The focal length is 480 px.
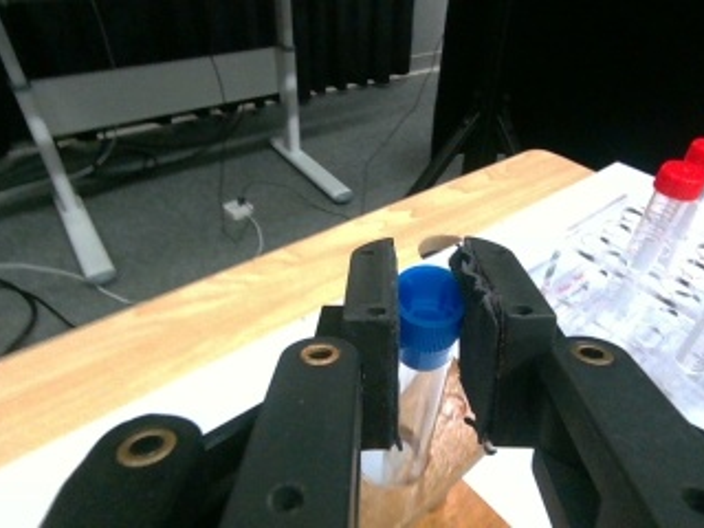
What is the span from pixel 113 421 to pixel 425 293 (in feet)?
0.731

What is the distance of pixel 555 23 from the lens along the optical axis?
3.766 feet

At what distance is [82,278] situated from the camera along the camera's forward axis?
1263 millimetres

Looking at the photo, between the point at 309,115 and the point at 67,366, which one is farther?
the point at 309,115

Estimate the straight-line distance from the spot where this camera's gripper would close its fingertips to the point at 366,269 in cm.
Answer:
2.5

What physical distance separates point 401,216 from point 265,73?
1.350m

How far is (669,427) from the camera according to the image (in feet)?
0.176

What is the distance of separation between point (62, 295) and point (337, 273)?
1.089m

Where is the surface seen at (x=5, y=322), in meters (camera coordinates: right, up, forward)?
(-0.797, -0.135, 1.143)

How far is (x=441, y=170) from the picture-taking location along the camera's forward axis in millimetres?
1490

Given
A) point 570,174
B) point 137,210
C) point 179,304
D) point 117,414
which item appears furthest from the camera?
point 137,210

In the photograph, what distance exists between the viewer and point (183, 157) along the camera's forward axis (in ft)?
5.894

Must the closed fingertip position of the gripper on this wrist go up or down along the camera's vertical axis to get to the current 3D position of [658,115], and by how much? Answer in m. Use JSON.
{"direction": "up", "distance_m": 0.311}

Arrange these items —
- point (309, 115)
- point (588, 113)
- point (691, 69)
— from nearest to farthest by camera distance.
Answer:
1. point (691, 69)
2. point (588, 113)
3. point (309, 115)

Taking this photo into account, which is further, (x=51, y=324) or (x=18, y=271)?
(x=18, y=271)

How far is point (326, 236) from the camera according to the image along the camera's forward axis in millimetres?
419

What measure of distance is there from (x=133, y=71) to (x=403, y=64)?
1476mm

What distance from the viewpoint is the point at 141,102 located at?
145.5cm

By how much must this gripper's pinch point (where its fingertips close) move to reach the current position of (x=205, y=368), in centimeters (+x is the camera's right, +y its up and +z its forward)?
(-10.2, -5.4, 16.9)

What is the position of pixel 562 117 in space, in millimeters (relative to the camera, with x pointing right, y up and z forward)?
(550, 383, 1211)

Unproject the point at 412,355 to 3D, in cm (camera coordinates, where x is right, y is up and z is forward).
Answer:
(1.2, -1.8, 9.6)

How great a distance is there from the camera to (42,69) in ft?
5.040

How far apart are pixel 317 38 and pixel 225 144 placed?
65.5 cm

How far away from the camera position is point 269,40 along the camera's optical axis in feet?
6.192

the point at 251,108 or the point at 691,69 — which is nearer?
the point at 691,69

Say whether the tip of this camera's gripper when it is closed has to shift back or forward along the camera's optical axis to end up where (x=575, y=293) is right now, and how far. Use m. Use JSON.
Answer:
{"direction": "forward", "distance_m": 0.175}

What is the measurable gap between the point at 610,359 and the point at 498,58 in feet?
4.577
